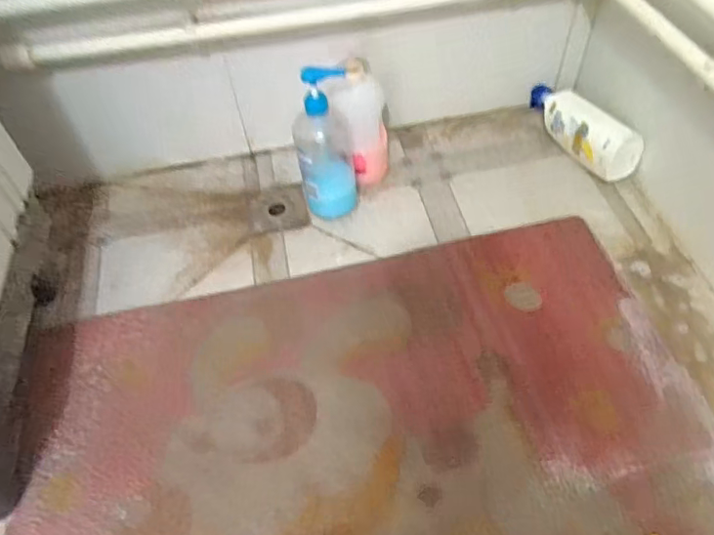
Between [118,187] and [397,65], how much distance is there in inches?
22.39

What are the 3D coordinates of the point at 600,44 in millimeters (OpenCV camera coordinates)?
(442, -405, 984)

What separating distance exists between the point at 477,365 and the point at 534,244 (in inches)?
10.04

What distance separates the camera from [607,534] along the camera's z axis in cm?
62.2

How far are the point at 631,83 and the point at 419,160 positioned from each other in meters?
0.384

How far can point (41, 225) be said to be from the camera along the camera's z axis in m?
0.803

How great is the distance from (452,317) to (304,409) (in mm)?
251

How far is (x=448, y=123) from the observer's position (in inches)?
43.46

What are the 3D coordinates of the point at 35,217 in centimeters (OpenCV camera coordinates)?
(-45.5, -7.1, 78.7)

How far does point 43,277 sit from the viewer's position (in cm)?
82.9

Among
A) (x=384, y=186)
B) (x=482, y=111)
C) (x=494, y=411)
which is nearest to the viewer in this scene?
(x=494, y=411)

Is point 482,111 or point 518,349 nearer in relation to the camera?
point 518,349

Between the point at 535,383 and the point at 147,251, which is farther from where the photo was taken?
the point at 147,251

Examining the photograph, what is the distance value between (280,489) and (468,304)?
0.369m

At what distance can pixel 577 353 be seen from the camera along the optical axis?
30.06 inches

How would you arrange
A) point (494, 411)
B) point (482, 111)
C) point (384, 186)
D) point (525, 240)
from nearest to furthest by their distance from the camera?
point (494, 411), point (525, 240), point (384, 186), point (482, 111)

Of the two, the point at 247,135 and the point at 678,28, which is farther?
the point at 247,135

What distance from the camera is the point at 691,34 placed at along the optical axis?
28.05 inches

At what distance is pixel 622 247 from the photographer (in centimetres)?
88.2

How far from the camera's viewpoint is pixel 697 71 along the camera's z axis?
69.7 centimetres

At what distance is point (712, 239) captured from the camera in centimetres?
81.9

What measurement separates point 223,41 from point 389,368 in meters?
0.577

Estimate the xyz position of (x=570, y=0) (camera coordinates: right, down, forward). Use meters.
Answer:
(0.379, -0.473, 0.960)
